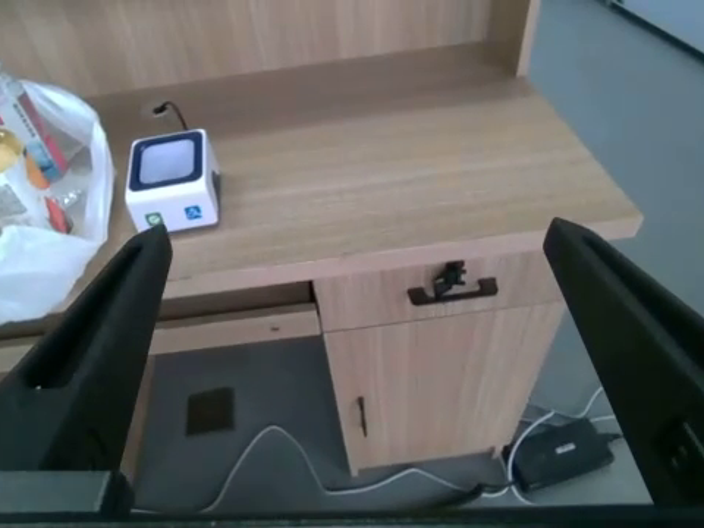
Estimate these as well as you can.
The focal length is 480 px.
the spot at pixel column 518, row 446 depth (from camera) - 112 centimetres.
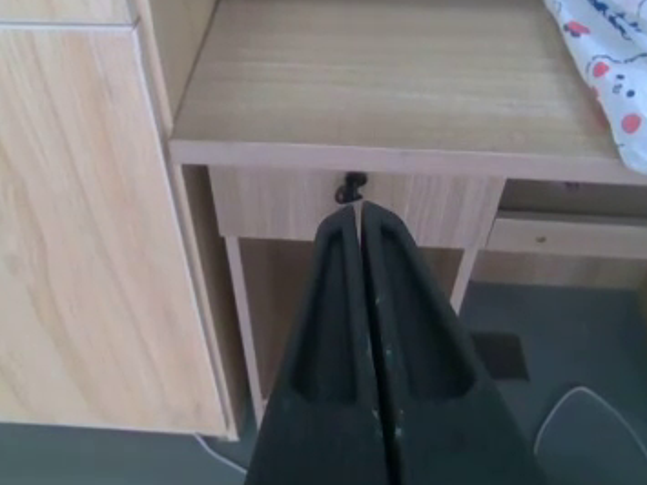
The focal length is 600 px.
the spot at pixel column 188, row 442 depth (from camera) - 108 centimetres.
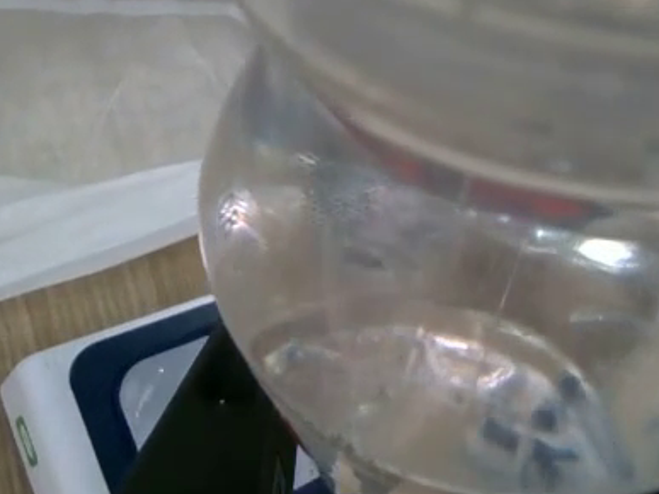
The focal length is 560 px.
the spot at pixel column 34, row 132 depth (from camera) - 26 centimetres.
